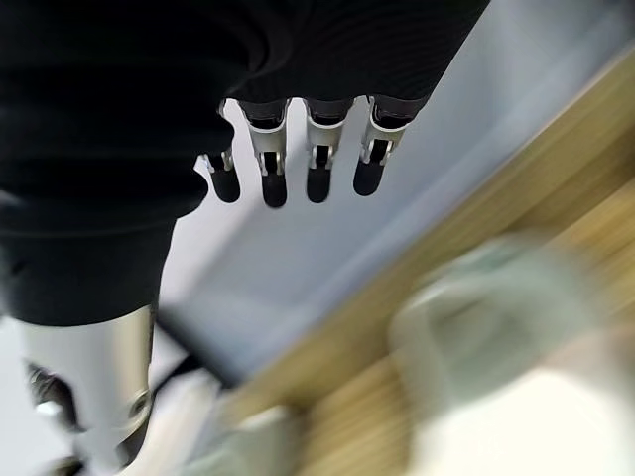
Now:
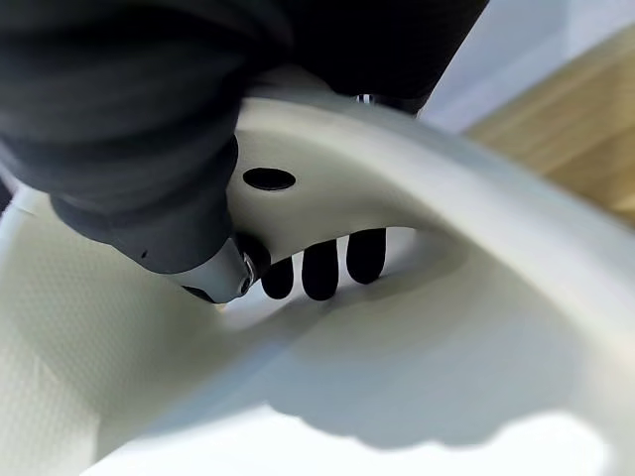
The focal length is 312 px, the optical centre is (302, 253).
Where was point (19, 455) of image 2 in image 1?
out of view
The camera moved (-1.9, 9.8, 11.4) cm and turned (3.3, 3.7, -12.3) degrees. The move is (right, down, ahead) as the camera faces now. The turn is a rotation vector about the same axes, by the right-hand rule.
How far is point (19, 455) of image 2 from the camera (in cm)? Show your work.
Same point in image 1: out of view, so can't triangulate
Estimated depth ≈ 10.2 cm
